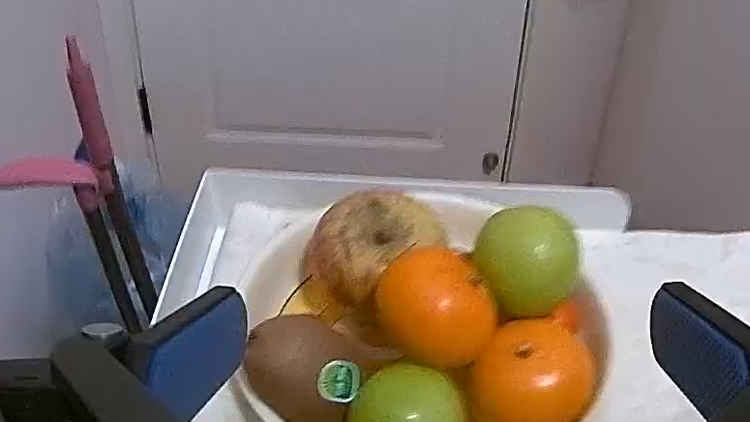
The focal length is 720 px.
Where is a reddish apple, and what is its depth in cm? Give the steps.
Location: (367, 240)
Endpoints: (320, 279), (418, 200)
Size in the image = √((418 - 320)² + (279 - 200)²) = 126 px
Physical size ≈ 6.9 cm
Distance = focal length × physical size / size in the image = 720 × 6.9 / 126 = 39.4 cm
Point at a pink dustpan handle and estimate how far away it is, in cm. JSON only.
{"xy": [86, 128], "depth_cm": 52.8}
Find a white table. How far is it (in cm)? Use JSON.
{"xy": [196, 225], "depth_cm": 42.3}
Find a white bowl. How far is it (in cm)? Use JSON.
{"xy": [599, 385], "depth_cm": 32.9}
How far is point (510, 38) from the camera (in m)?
1.379
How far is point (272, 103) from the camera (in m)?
1.448
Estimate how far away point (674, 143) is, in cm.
110.4
